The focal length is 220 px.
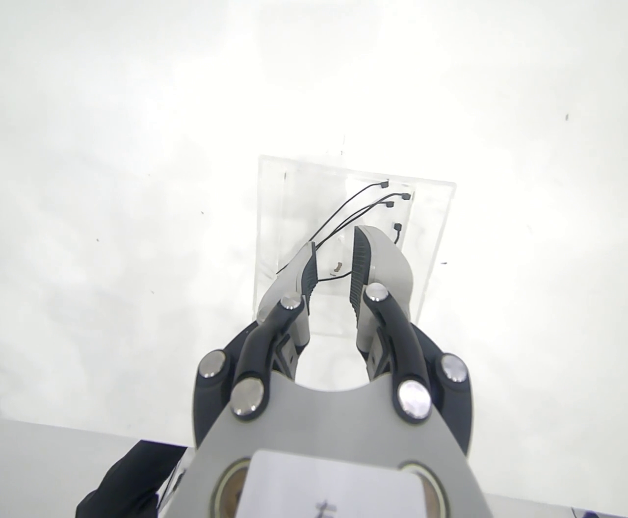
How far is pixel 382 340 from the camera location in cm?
7.2

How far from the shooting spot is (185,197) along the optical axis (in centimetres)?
14.5

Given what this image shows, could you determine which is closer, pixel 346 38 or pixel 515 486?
pixel 346 38

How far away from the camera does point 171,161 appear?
139 mm

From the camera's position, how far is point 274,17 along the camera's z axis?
11.9cm

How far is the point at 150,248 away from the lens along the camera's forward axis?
0.506 feet

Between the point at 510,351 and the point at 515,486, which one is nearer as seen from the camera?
the point at 510,351

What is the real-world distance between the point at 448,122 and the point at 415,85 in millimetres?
30

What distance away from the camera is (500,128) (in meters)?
0.13

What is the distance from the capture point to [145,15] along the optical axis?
0.12 meters

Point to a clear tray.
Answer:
(431, 231)

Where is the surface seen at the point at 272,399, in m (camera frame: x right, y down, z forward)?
(-0.016, 0.042, 0.058)

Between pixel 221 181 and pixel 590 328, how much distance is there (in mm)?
293

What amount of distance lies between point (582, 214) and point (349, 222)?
155 millimetres

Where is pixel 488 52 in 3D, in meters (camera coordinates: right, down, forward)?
(0.087, -0.106, 0.123)

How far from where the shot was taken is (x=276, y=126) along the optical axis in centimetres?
13.3

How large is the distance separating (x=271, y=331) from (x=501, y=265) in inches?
6.42

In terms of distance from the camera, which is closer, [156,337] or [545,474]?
[156,337]
